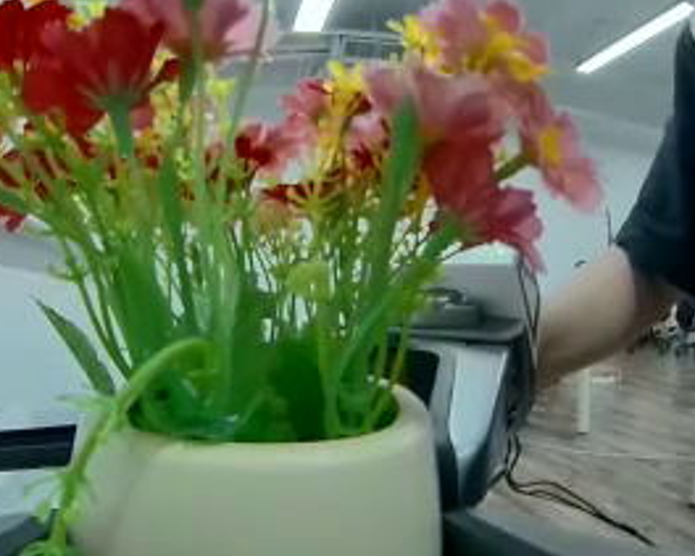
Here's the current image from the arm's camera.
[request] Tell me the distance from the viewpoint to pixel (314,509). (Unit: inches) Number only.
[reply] 2.9
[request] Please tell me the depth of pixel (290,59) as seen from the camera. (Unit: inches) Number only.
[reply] 128.0
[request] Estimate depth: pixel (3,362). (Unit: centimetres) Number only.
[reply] 110.1
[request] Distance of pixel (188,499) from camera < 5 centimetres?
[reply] nope
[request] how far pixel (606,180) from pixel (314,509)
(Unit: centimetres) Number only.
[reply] 507.3
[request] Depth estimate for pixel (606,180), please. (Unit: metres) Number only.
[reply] 4.116
